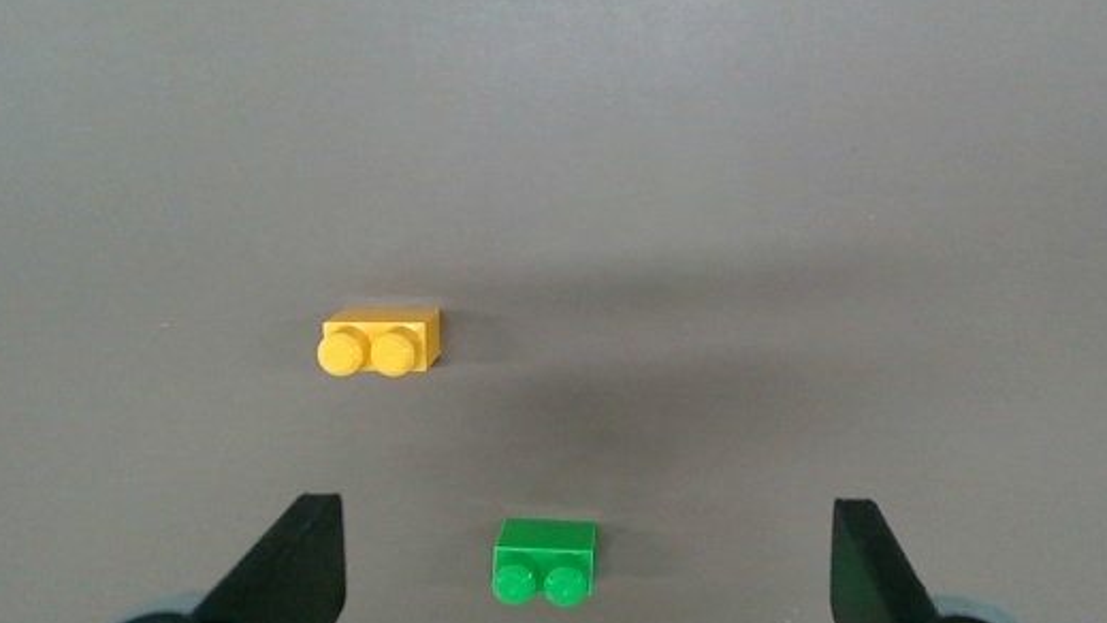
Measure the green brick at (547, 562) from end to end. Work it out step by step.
Physical span ≈ 6.5 cm
Edges: (494, 560), (596, 564)
Span in pixels = √((596 - 494)² + (564 - 560)²) = 102 px
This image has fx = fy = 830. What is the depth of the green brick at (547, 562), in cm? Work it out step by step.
Distance from the camera = focal length · physical span / span in pixels = 830 · 6.5 / 102 = 52.9 cm
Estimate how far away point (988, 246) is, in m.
0.537
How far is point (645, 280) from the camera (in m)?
0.538
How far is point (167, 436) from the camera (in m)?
0.548
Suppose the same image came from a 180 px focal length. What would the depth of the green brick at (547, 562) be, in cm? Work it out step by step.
Distance from the camera = focal length · physical span / span in pixels = 180 · 6.5 / 102 = 11.5 cm
